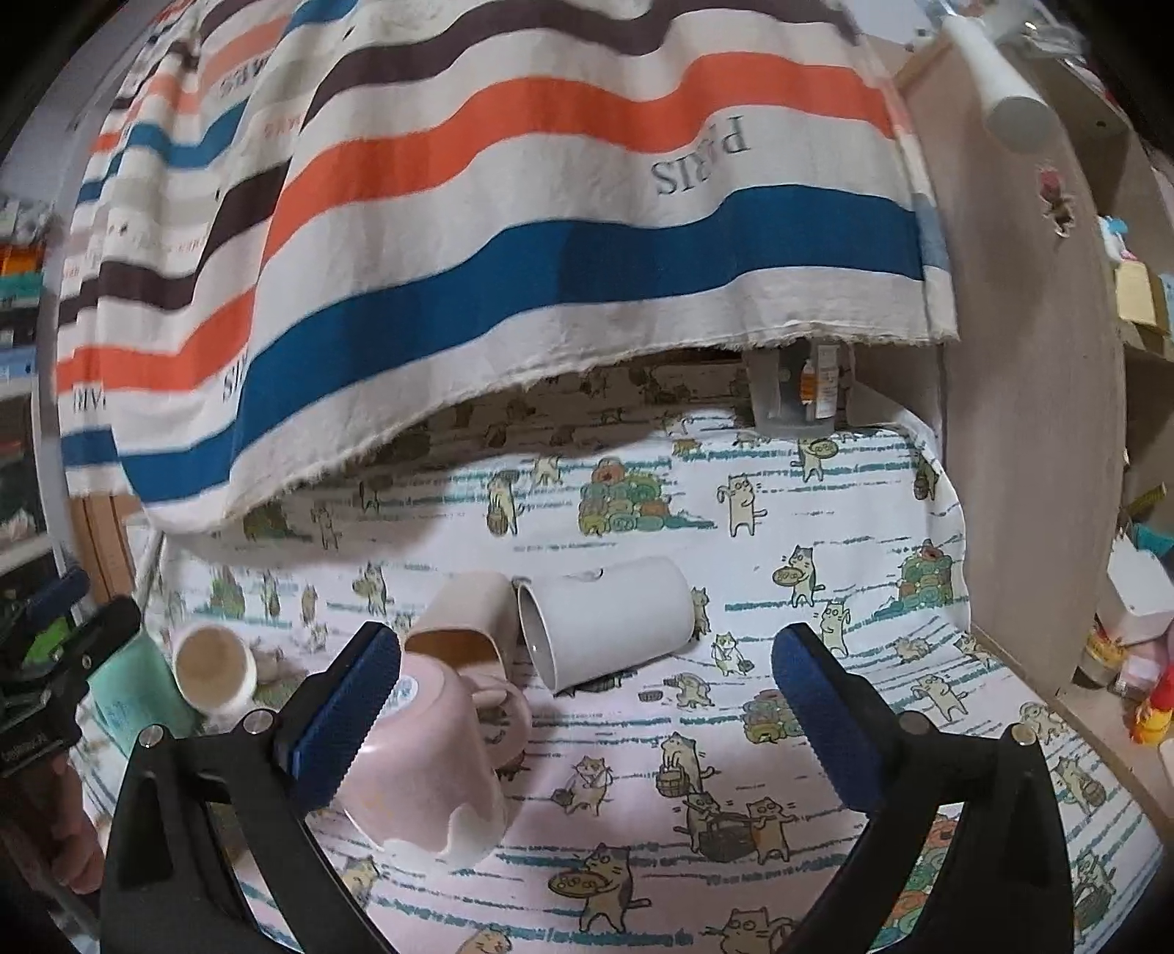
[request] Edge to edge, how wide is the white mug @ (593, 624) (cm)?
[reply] 7.3 centimeters
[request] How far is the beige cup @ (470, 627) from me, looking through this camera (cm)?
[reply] Approximately 27.8 centimeters.
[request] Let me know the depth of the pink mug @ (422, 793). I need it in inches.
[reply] 5.6 inches or so.
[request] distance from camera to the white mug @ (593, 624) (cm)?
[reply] About 28.4 centimeters.
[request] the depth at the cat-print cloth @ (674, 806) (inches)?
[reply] Approximately 7.5 inches.
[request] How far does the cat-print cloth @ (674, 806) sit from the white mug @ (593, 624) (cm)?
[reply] Straight line: 12.9 centimeters.
